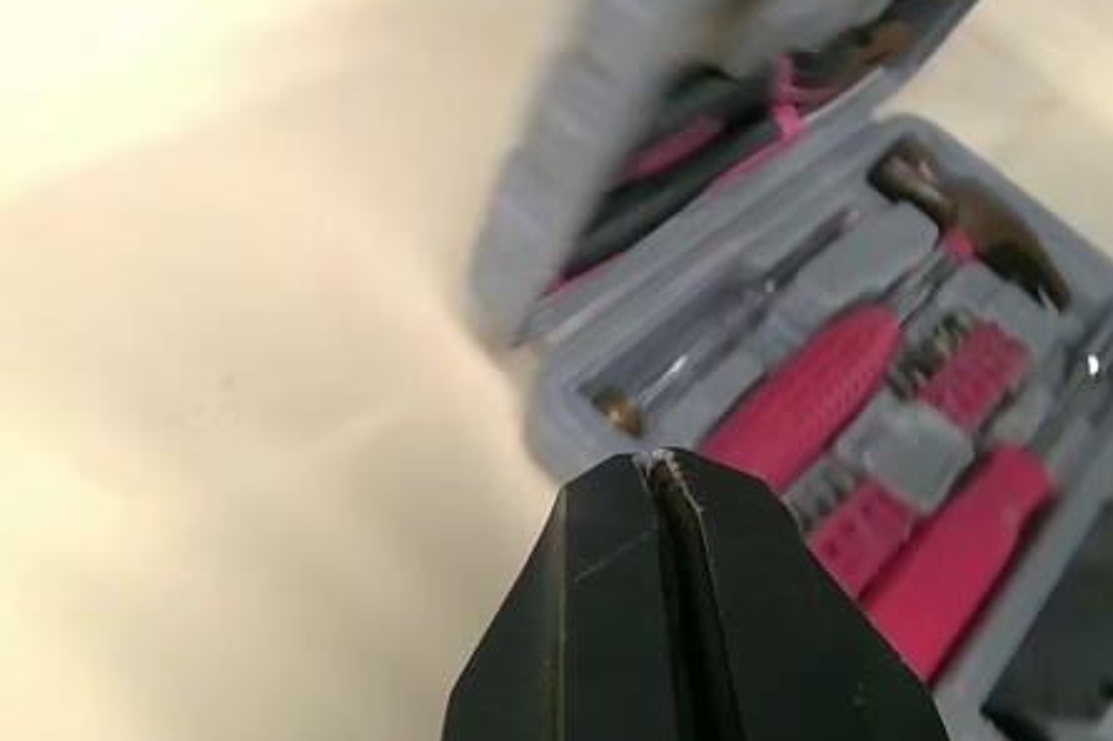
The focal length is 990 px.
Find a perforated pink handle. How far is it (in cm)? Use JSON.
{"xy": [827, 380], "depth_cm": 25.0}
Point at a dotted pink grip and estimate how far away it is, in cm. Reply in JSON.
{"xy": [872, 522], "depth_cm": 23.3}
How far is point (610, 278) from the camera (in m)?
0.258
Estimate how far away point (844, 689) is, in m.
0.063
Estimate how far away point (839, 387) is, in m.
0.251
